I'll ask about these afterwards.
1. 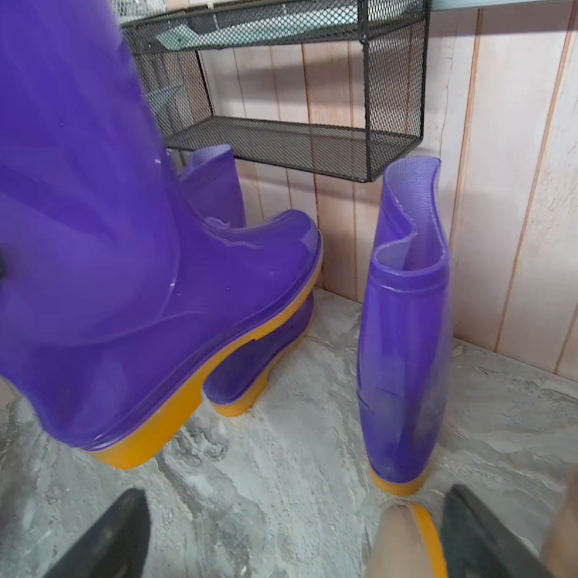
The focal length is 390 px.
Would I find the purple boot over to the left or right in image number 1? Right.
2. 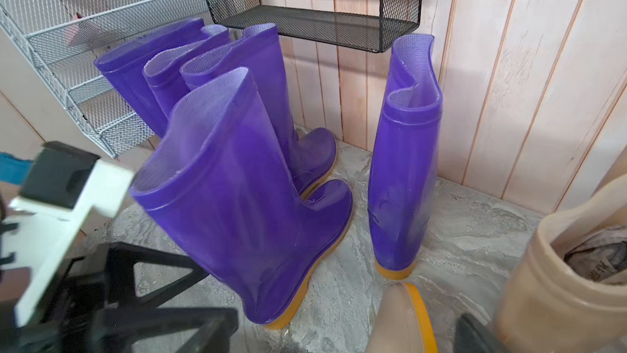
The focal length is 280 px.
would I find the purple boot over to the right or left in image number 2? Left.
